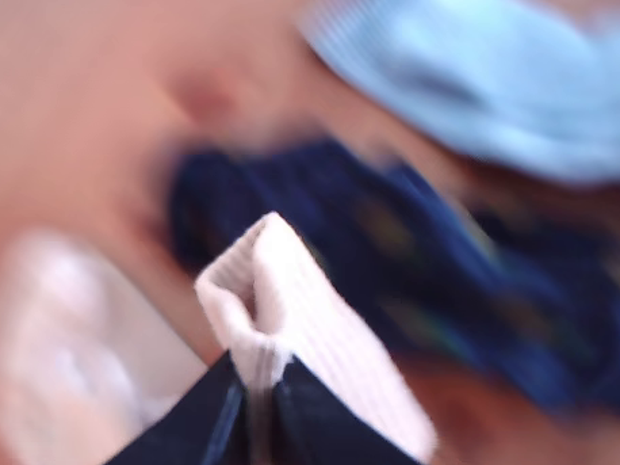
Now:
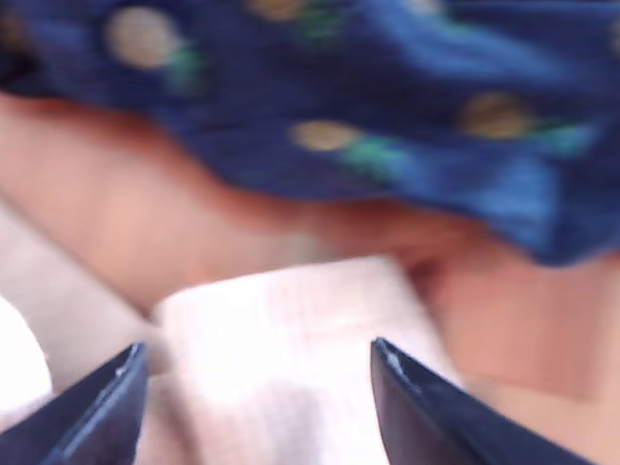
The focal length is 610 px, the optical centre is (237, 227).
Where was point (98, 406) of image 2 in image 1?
on the gripper
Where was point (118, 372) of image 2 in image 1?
on the gripper
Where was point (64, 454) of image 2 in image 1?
on the gripper
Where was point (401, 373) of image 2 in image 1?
on the gripper
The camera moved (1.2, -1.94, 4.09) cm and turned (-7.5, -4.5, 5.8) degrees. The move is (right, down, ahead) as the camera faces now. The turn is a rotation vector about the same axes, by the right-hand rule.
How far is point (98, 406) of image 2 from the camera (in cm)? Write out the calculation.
Same point in image 1: it moves with the camera, so can't triangulate
Estimated depth ≈ 10.1 cm
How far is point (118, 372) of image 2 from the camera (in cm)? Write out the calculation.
Same point in image 1: it moves with the camera, so can't triangulate
Estimated depth ≈ 11.5 cm
